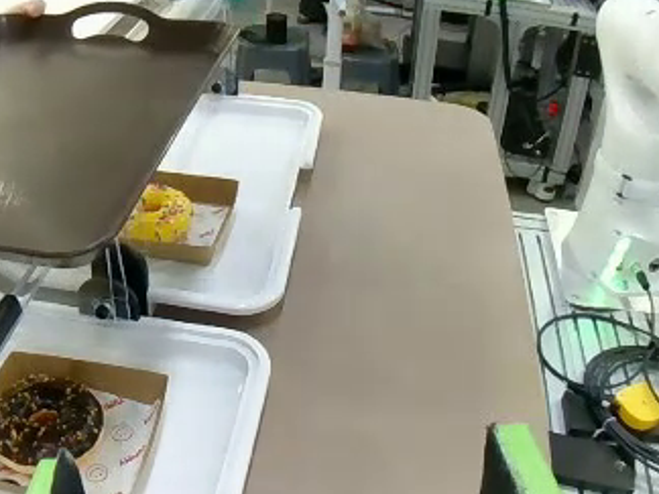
Less than 4 meters between the lens and the surface at (363, 41)? True or false?

True

The surface at (578, 17) to the surface at (64, 222), how far? No need to be exact.

2.15 meters

Is the surface at (281, 210) farther from the camera than the surface at (578, 17)? True or false?

False

How much farther from the camera is the surface at (363, 305) than the surface at (64, 222)? No need to be exact.

0.27 meters

